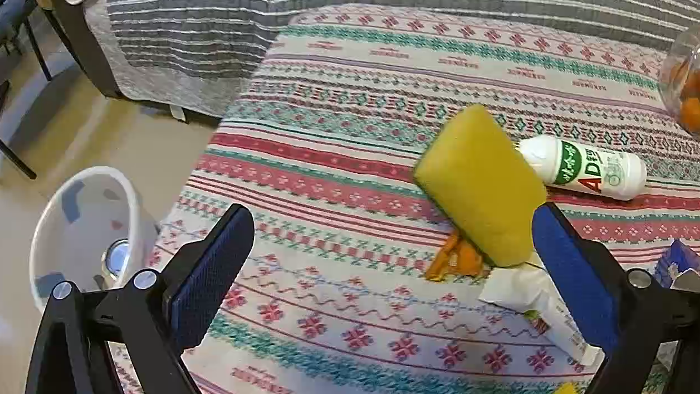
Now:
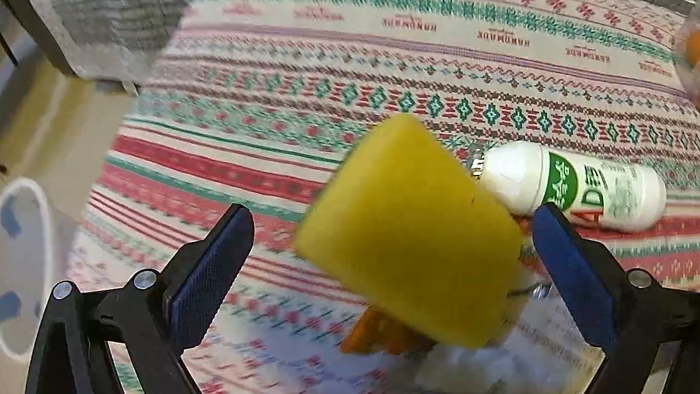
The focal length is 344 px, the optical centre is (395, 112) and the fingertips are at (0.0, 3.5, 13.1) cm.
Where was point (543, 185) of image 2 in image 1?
[559, 160]
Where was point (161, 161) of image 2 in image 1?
[268, 151]
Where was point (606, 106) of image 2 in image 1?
[602, 120]
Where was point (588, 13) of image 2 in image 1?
[589, 55]
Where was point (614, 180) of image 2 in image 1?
[606, 158]
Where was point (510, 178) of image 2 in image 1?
[537, 156]
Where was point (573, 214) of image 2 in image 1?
[580, 182]
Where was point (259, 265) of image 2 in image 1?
[358, 222]
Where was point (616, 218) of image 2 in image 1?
[610, 185]
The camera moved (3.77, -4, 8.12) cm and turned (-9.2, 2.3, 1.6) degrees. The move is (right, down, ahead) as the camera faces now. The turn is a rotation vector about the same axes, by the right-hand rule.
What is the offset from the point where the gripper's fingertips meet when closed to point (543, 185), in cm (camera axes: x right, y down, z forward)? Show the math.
Match in image 1: (559, 160)
Lens distortion: significant, but it mostly cancels in the depth
Without the rotation = (559, 160) rotated by (9.2, -2.3, -1.6) degrees = (542, 100)
Parallax in y = 100 - 185 = -85 px
Pixels from centre = 100 - 112 = -12 px
Depth = (focal length * move down - pixels from centre * move ahead) / parallax = (344 * (-4) - (-12) * 8.12) / (-85) = (-1376 - (-97.44)) / (-85) = -1278.56 / (-85) = 15.0 cm
Right of the camera ~ 7.1 cm
Down from the camera ~ 3.5 cm
From the fingertips = (right, down, depth) - fingertips = (7.1, 3.5, 15.0) - (0.0, 3.5, 13.1) = (7.1, 0.0, 1.9) cm
Between the fingers? no
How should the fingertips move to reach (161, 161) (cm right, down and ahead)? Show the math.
Match in image 1: (268, 151)
Lens distortion: too large to triangulate
Estimated depth ~ 18.6 cm
Right of the camera ~ -15.3 cm
Down from the camera ~ 3.2 cm
From the fingertips = (right, down, depth) - fingertips = (-15.3, 3.2, 18.6) - (0.0, 3.5, 13.1) = (-15.3, -0.3, 5.5) cm
Between the fingers? no
